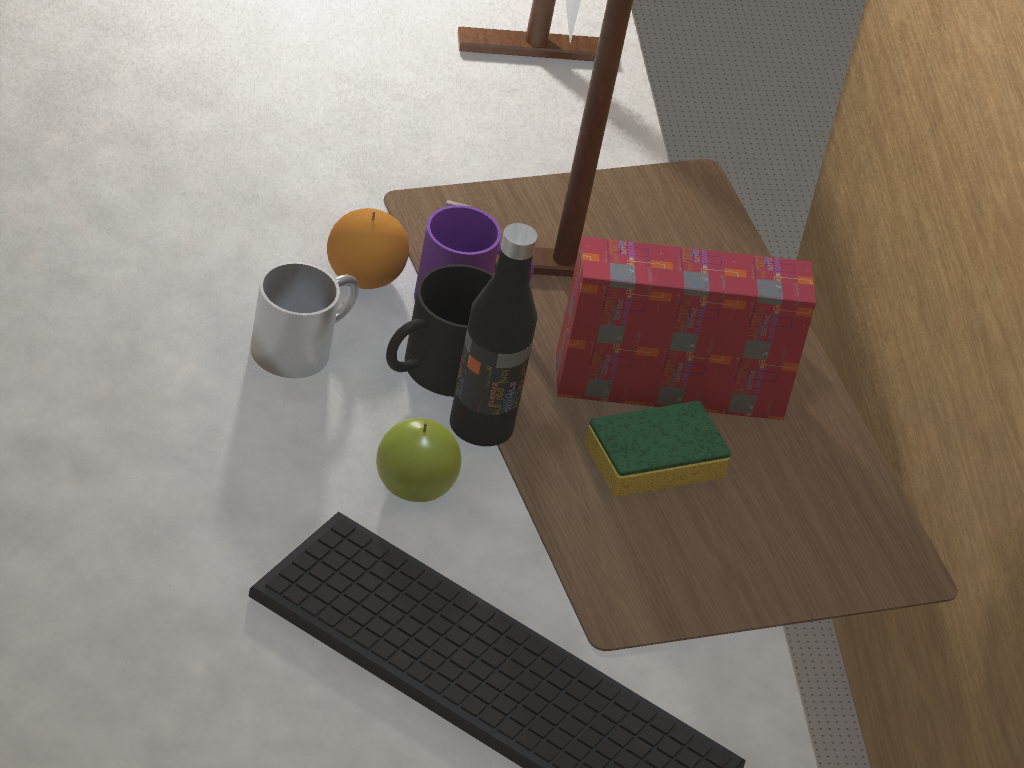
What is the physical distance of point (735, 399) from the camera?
3649 mm

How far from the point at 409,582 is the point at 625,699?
0.721 ft

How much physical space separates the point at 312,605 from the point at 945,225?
101.9cm

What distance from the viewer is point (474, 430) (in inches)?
140.47

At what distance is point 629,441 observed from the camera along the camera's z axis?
356.6cm

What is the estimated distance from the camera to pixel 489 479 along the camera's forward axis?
3552mm

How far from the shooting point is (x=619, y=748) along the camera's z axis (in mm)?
3310

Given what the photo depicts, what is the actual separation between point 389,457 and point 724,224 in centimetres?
55.2

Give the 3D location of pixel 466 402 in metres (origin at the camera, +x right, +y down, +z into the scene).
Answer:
(-0.041, 0.017, 3.554)

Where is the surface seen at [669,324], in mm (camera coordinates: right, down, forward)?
(144, -54, 3585)

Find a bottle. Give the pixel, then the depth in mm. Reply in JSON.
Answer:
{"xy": [497, 346], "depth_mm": 3497}

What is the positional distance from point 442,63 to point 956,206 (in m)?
0.56

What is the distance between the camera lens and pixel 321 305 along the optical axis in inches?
142.98

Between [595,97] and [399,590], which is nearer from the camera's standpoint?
[399,590]

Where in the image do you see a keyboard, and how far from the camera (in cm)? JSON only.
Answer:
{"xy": [472, 659], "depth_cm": 336.0}

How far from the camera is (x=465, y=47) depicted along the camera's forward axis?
4003mm

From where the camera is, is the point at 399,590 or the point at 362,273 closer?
the point at 399,590

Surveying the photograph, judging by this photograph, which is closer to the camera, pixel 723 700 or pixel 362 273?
pixel 723 700

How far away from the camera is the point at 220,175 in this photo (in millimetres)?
3809
